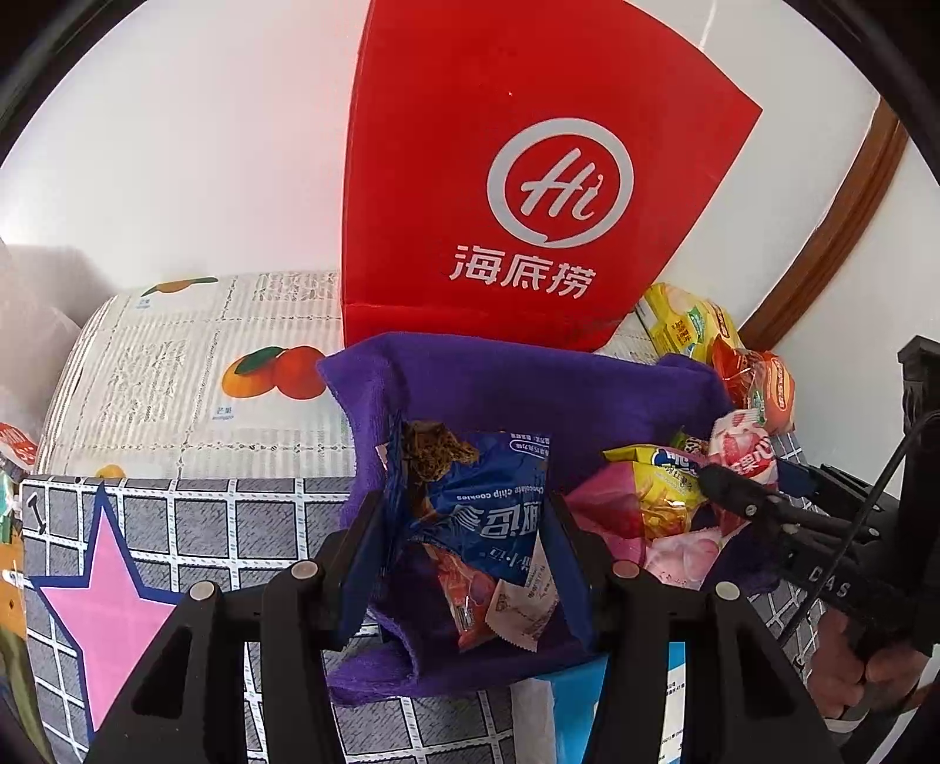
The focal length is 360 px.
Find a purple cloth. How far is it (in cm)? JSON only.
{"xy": [595, 404], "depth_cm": 27.6}
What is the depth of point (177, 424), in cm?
19.0
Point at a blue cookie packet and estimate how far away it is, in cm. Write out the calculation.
Position in the image: (481, 510)
Edge pixels: (385, 492), (540, 511)
Size in the image = sqrt((540 - 385)^2 + (511 - 492)^2) = 156 px
True size: about 4.9 cm
Depth = focal length * true size / size in the image = 360 * 4.9 / 156 = 11.3 cm
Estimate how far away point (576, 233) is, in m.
0.190
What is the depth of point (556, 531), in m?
0.098
